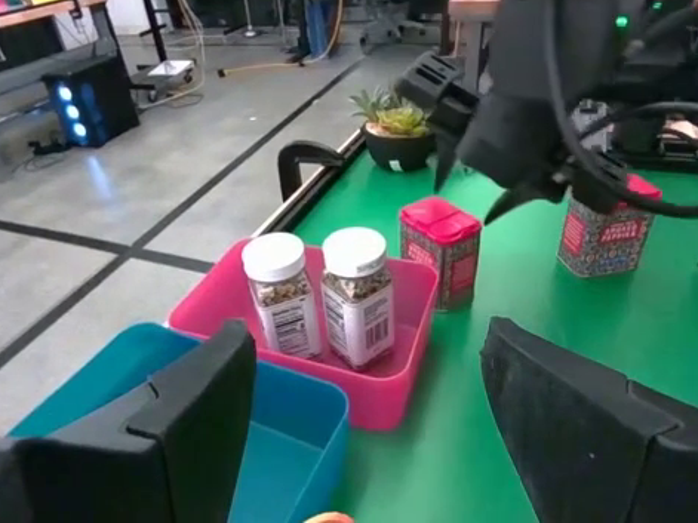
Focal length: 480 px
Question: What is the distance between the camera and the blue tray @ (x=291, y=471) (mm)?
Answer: 333 mm

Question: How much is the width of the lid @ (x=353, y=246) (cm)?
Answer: 4.6 cm

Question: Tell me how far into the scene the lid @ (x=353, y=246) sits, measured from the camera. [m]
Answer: 0.357 m

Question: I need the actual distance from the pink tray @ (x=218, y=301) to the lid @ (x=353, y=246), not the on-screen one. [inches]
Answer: 5.4 in

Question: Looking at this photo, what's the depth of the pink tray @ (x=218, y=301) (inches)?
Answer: 16.5 in

